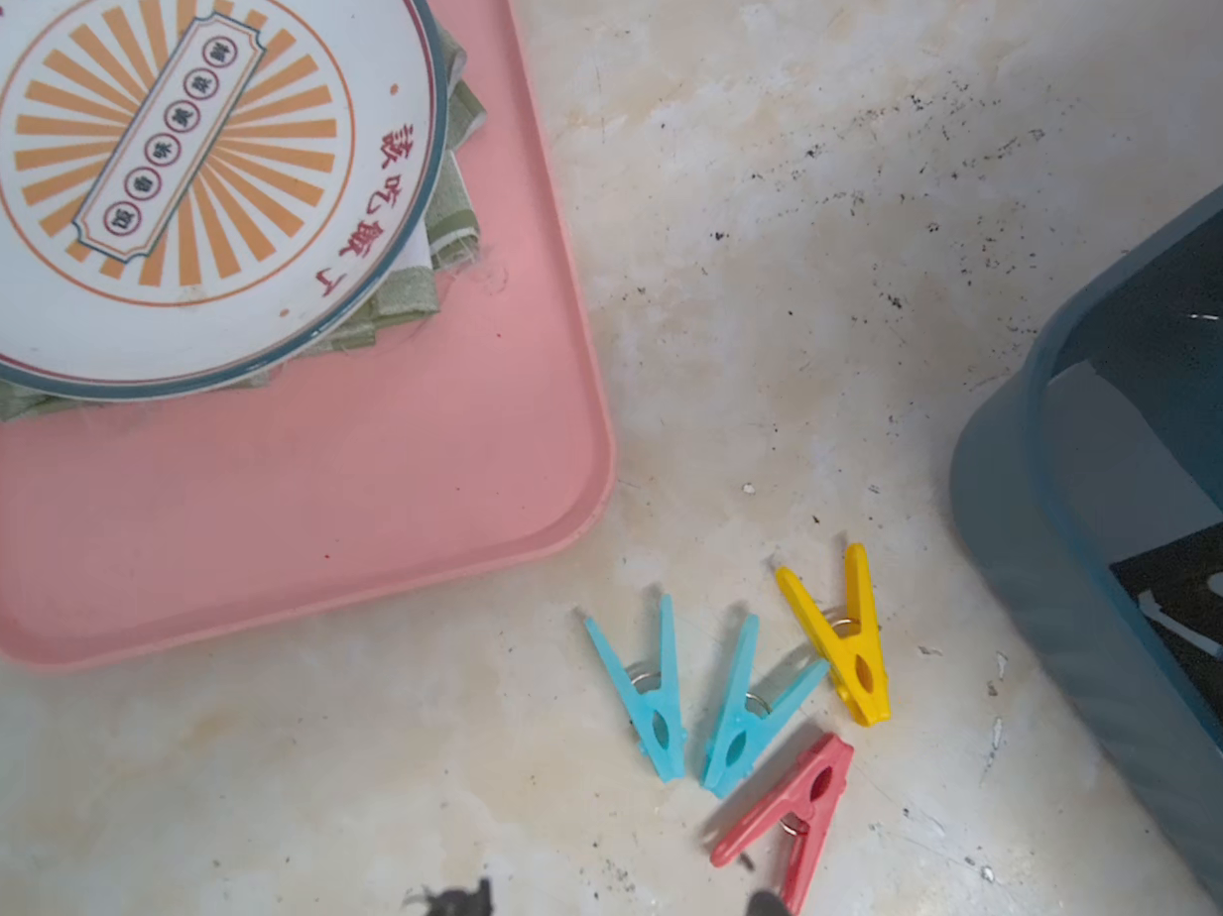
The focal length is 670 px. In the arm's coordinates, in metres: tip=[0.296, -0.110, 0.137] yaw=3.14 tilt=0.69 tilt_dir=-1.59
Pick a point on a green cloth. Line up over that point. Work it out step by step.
Green cloth: at (403, 301)
Spot straight below the gripper: (581, 783)
Offset right in the image ≈ -0.061 m
Offset up in the image ≈ 0.151 m
Image right, in the arm's axes = (cos(yaw), sin(yaw)) = (cos(3.14), sin(3.14)) = (-1.000, 0.002)
Image up, in the arm's axes = (-sin(yaw), cos(yaw)) = (-0.002, -1.000)
Move = offset right × image right + offset up × image up = -0.061 × (-1.000, 0.002) + 0.151 × (-0.002, -1.000) = (0.061, -0.151) m
Goal = tip + move = (0.296, -0.110) + (0.061, -0.151) = (0.357, -0.261) m
Distance to move = √(0.061² + (-0.151)²) = 0.163 m
Lined up already (within 0.02 m)? 0.163 ≥ 0.02, so no
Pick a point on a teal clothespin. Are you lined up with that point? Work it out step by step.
Teal clothespin: at (655, 706)
Spot straight below the gripper: (581, 783)
Offset right in the image ≈ 0.024 m
Offset up in the image ≈ 0.023 m
Image right, in the arm's axes = (cos(yaw), sin(yaw)) = (cos(3.14), sin(3.14)) = (-1.000, 0.002)
Image up, in the arm's axes = (-sin(yaw), cos(yaw)) = (-0.002, -1.000)
Move = offset right × image right + offset up × image up = 0.024 × (-1.000, 0.002) + 0.023 × (-0.002, -1.000) = (-0.024, -0.023) m
Goal = tip + move = (0.296, -0.110) + (-0.024, -0.023) = (0.272, -0.133) m
Distance to move = √((-0.024)² + (-0.023)²) = 0.033 m
Lined up (within 0.02 m)? 0.033 ≥ 0.02, so no
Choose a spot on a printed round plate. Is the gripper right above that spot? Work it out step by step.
Printed round plate: at (132, 103)
Spot straight below the gripper: (581, 783)
Offset right in the image ≈ -0.159 m
Offset up in the image ≈ 0.219 m
Image right, in the arm's axes = (cos(yaw), sin(yaw)) = (cos(3.14), sin(3.14)) = (-1.000, 0.002)
Image up, in the arm's axes = (-sin(yaw), cos(yaw)) = (-0.002, -1.000)
Move = offset right × image right + offset up × image up = -0.159 × (-1.000, 0.002) + 0.219 × (-0.002, -1.000) = (0.159, -0.219) m
Goal = tip + move = (0.296, -0.110) + (0.159, -0.219) = (0.455, -0.329) m
Distance to move = √(0.159² + (-0.219)²) = 0.271 m
Lined up (within 0.02 m)? 0.271 ≥ 0.02, so no
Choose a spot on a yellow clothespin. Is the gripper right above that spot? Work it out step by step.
Yellow clothespin: at (853, 652)
Spot straight below the gripper: (581, 783)
Offset right in the image ≈ 0.088 m
Offset up in the image ≈ 0.038 m
Image right, in the arm's axes = (cos(yaw), sin(yaw)) = (cos(3.14), sin(3.14)) = (-1.000, 0.002)
Image up, in the arm's axes = (-sin(yaw), cos(yaw)) = (-0.002, -1.000)
Move = offset right × image right + offset up × image up = 0.088 × (-1.000, 0.002) + 0.038 × (-0.002, -1.000) = (-0.088, -0.038) m
Goal = tip + move = (0.296, -0.110) + (-0.088, -0.038) = (0.208, -0.148) m
Distance to move = √((-0.088)² + (-0.038)²) = 0.096 m
Lined up (within 0.02 m)? 0.096 ≥ 0.02, so no
